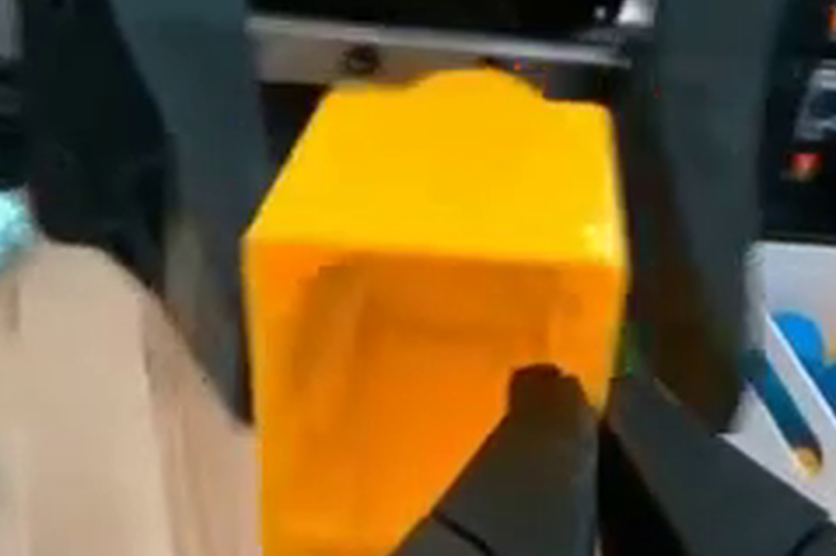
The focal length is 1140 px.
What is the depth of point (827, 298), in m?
0.48
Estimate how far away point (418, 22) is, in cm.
18.4
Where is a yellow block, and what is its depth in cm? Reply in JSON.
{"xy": [435, 239], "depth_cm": 10.3}
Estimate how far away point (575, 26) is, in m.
0.19
